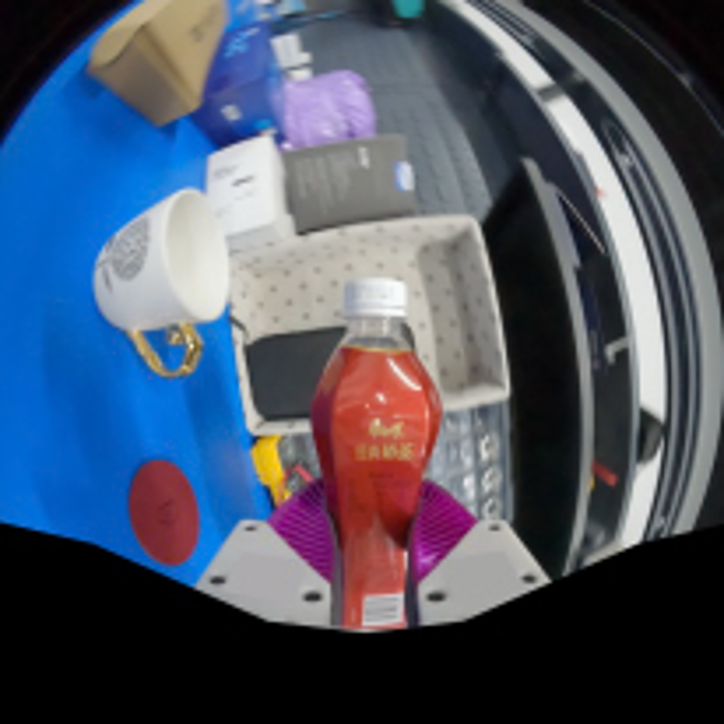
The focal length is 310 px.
The distance between the lens and the white cup at pixel x=163, y=272 is 12.9 centimeters.
Comparing the point at x=353, y=195 and the point at x=202, y=131, the more distant object is the point at x=353, y=195.
Measured from the camera, the point at x=532, y=342 sits behind the point at x=166, y=532 by 28.4 centimeters.
Of the point at x=145, y=325 and the point at x=223, y=195, the one sitting further away is the point at x=223, y=195.
From the viewpoint of this photo, the point at x=205, y=223 is 18.4 centimeters away.
